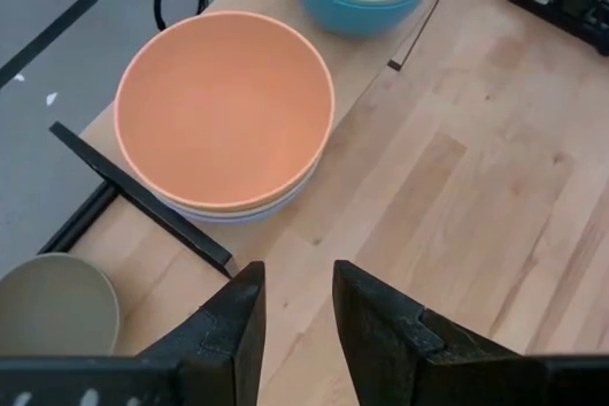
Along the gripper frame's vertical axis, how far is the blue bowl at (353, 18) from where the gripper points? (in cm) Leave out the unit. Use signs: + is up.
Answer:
10.5
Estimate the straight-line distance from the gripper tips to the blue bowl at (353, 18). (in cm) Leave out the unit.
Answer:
31.0
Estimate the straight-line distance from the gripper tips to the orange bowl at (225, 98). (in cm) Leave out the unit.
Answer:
22.6
